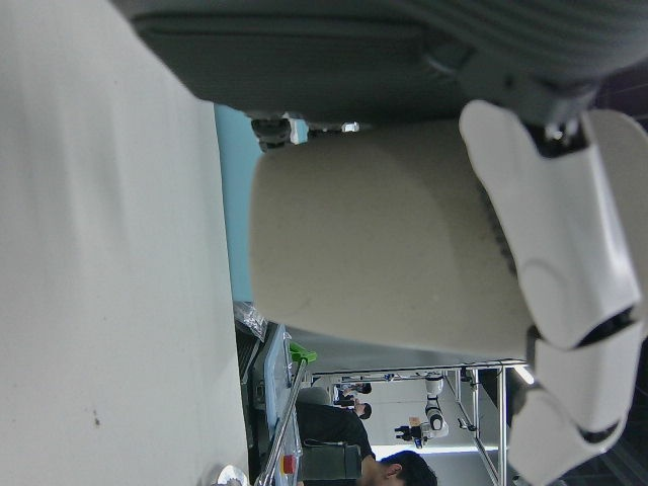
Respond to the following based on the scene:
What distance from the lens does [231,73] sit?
0.282 feet

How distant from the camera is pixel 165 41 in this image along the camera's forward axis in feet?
0.252

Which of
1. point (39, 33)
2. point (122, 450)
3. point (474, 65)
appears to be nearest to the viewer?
point (474, 65)

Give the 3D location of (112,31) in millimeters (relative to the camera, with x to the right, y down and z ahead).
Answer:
(-139, -137, 305)

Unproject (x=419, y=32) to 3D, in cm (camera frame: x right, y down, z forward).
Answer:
(1.5, -3.2, 7.3)

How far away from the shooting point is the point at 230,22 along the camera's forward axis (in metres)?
0.073

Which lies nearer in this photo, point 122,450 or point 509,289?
point 509,289

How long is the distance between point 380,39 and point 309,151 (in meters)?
0.049

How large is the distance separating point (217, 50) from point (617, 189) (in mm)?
83

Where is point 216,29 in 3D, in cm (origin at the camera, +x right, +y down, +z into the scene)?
(-1.7, -3.3, 7.4)

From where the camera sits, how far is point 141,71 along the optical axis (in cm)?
34.7

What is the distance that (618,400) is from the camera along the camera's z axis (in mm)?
83

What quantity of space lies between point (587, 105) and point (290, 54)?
1.87 inches

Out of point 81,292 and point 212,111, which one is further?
point 212,111

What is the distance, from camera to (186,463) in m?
0.392

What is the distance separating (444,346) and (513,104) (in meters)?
0.059

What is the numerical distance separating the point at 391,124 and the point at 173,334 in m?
0.318

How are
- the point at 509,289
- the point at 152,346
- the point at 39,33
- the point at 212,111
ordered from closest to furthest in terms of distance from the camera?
the point at 509,289 → the point at 39,33 → the point at 152,346 → the point at 212,111

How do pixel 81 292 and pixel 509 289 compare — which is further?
pixel 81 292

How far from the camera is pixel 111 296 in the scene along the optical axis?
0.939 feet

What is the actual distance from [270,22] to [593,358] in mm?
76

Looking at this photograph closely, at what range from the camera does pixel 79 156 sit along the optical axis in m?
0.260

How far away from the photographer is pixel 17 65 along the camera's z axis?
213mm
